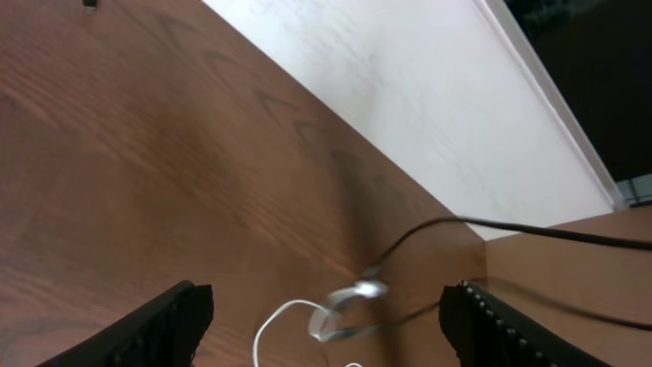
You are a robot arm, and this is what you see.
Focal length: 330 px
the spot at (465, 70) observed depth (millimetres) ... 624
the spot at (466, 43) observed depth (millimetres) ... 581
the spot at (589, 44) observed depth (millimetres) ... 806
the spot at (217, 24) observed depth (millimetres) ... 607
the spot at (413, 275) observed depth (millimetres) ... 784
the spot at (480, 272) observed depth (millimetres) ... 1020
